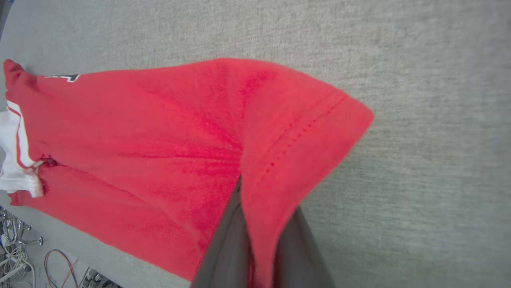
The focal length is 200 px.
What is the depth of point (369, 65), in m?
0.086
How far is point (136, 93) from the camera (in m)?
0.137
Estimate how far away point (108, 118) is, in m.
0.151
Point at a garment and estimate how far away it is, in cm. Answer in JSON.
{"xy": [148, 137], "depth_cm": 13.5}
